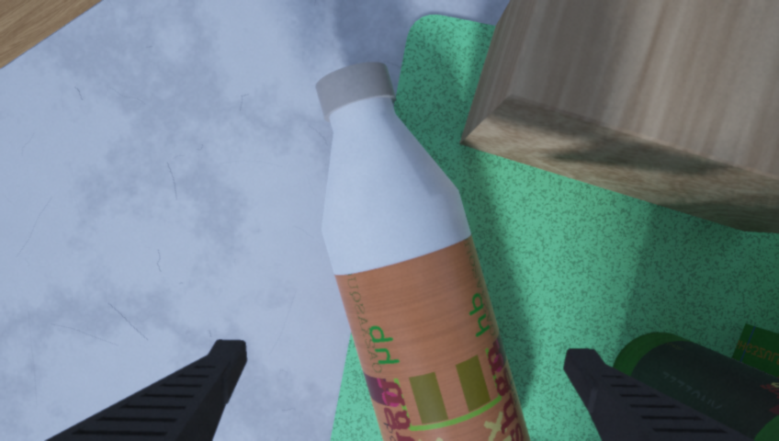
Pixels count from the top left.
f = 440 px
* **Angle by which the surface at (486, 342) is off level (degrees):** 45 deg
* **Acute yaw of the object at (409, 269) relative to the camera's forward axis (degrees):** 18 deg
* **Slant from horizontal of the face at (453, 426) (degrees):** 0 deg
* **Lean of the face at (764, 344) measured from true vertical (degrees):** 0 deg
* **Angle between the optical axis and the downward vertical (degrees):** 1 deg
